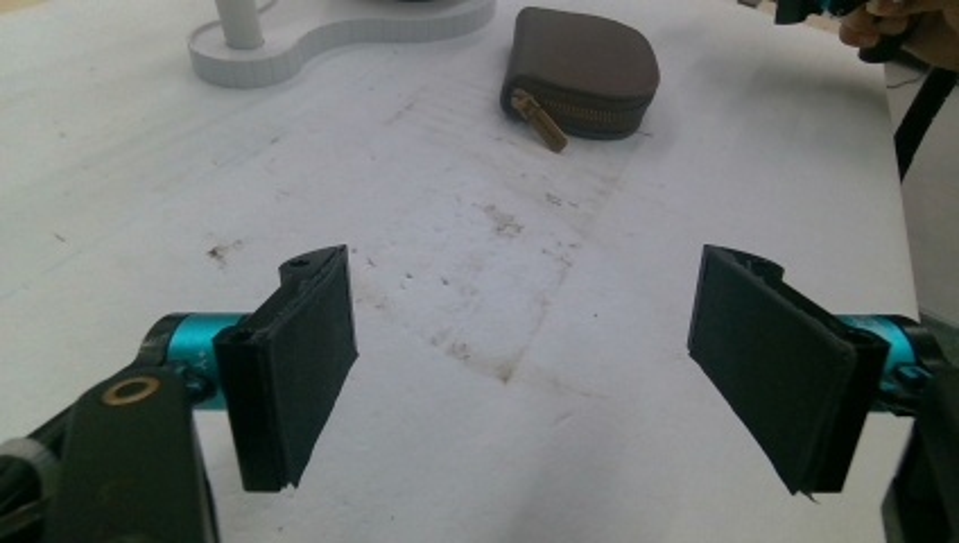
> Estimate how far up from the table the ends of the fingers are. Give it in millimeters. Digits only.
59
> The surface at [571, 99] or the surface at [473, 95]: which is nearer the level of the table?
surface at [473, 95]
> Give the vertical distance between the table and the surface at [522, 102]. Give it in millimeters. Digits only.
16
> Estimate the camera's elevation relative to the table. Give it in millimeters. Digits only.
147
